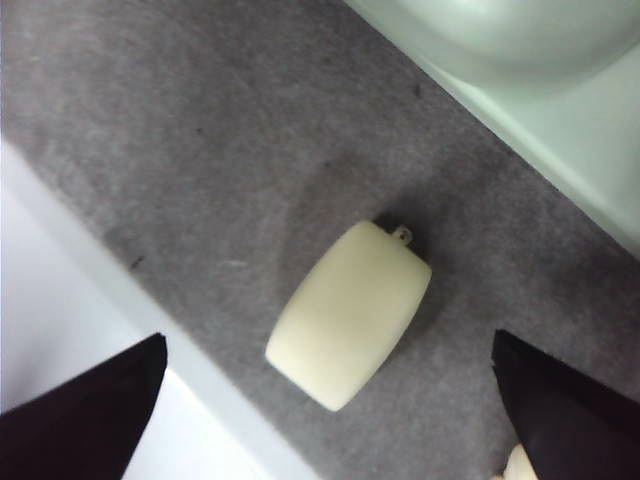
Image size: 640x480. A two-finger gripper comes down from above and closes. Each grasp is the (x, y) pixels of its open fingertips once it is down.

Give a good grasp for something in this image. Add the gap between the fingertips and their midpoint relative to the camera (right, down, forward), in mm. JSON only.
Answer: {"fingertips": [[295, 255], [425, 350]], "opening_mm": 59, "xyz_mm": [11, 23, 167]}

